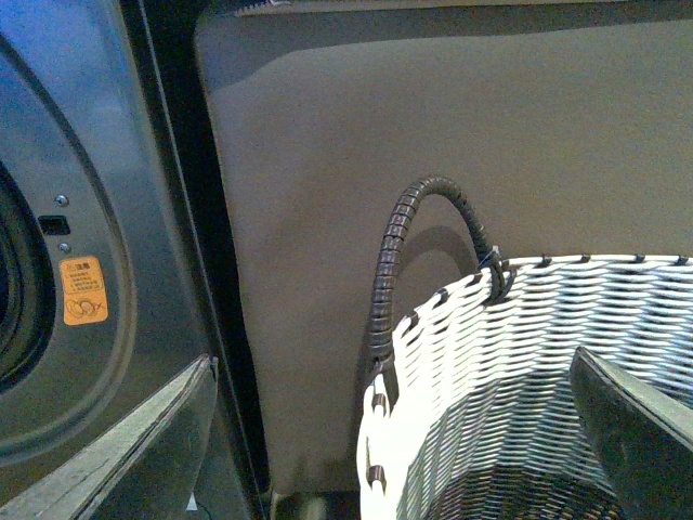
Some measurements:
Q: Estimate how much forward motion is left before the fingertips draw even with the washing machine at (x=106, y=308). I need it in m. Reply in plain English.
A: Counting only the direction the gripper points, the washing machine at (x=106, y=308) is ahead of the jaw tips by 0.187 m.
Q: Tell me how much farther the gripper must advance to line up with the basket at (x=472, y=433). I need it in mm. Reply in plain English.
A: The gripper's remaining advance to be level with the basket at (x=472, y=433) is 177 mm.
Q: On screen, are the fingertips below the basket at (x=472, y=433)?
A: No.
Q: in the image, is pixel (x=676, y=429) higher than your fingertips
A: No.
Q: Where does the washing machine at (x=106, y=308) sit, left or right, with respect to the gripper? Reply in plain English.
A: The lateral correction needed for the washing machine at (x=106, y=308) is to the left.
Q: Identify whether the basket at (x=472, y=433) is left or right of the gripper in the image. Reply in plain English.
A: The basket at (x=472, y=433) lies to the gripper's right.
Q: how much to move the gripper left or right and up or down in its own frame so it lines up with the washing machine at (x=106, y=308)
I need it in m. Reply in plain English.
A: The sideways and vertical offset from the gripper's axis to the washing machine at (x=106, y=308) is 0.190 m to the left and 0.120 m down.
